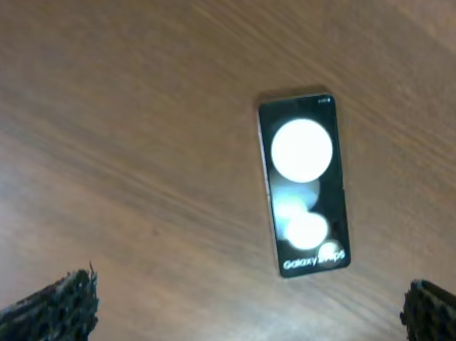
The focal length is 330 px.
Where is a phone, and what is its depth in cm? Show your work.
Position in the image: (299, 126)
Endpoints: (294, 97), (315, 272)
Apparent size = sqrt((315 - 294)^2 + (272 - 97)^2) = 176 px
True size ≈ 16.4 cm
Depth = focal length * true size / apparent size = 330 * 16.4 / 176 = 30.7 cm
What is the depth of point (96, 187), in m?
0.288
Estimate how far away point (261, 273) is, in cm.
31.6
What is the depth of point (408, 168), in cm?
32.8
